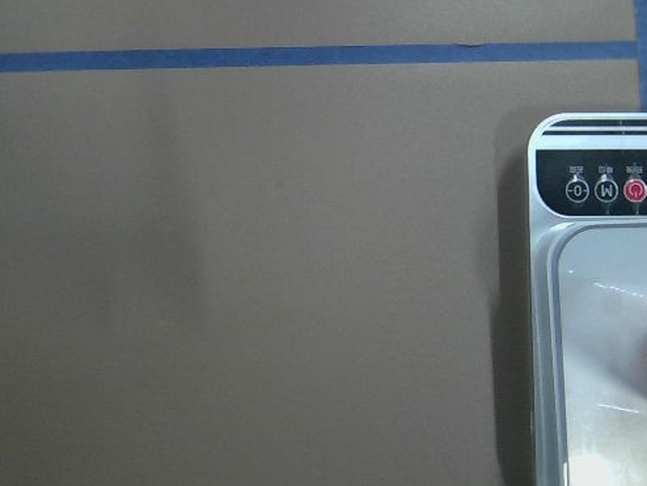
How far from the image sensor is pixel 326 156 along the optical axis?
0.319 meters

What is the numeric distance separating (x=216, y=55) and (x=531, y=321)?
21.0cm

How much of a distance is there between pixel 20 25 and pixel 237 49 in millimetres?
114

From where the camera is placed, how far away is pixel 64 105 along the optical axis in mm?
315

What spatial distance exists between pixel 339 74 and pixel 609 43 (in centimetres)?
14.6

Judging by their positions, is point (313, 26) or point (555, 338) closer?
point (555, 338)

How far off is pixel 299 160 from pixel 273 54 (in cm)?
5.8

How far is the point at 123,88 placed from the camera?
317 mm

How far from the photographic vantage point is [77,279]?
309 millimetres

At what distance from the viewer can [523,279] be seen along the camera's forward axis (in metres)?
0.319

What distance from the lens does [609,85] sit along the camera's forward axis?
1.077 ft

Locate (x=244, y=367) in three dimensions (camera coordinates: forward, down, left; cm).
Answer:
(31.0, 6.4, 4.0)

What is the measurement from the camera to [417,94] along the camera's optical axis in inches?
12.72

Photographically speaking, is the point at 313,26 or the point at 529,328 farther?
the point at 313,26

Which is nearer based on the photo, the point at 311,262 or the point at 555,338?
the point at 555,338

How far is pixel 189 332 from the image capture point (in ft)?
1.018

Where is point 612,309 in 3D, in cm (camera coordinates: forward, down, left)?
(28.5, 3.1, -13.4)

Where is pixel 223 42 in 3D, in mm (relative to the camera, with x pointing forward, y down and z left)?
(321, -105, 53)

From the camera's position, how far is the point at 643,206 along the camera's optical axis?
303 millimetres

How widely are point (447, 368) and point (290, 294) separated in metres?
0.090

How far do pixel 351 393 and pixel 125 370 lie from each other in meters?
0.116
